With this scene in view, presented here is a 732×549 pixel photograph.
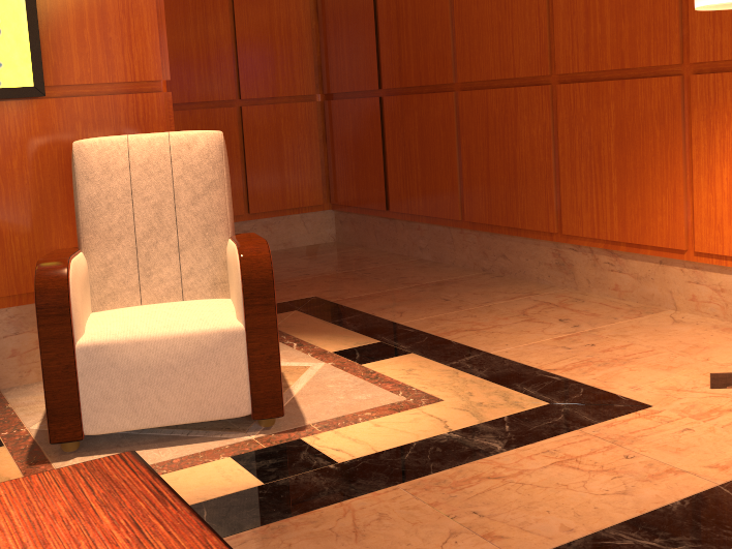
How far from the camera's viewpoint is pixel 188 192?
3.22 m

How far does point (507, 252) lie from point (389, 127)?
49.9 inches

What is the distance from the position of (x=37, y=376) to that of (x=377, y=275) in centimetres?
228

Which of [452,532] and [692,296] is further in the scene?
[692,296]

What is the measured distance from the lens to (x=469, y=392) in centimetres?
325

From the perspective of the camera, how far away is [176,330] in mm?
2879

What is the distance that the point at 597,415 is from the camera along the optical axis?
2.97 metres

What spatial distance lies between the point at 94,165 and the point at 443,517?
1719mm

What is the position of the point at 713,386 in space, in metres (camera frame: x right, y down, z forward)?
(1.15, 0.37, 3.15)

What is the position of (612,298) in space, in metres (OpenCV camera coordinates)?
(1.19, 0.11, 4.51)

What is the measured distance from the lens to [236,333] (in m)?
2.90

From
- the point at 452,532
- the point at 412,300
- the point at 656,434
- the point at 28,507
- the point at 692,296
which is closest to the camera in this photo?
the point at 28,507

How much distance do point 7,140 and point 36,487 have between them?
8.14ft

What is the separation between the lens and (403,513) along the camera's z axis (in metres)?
2.36

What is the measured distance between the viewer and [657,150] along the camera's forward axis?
4077mm

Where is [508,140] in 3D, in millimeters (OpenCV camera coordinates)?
(761, -721, 4909)

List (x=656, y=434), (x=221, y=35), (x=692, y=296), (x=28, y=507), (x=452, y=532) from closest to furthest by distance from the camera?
1. (x=28, y=507)
2. (x=452, y=532)
3. (x=656, y=434)
4. (x=692, y=296)
5. (x=221, y=35)

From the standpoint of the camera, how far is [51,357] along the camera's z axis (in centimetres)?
278

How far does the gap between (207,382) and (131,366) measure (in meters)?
0.24

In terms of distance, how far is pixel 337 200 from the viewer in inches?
260

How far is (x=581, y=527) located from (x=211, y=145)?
1806 millimetres

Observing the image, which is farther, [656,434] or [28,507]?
[656,434]

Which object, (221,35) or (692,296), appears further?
(221,35)
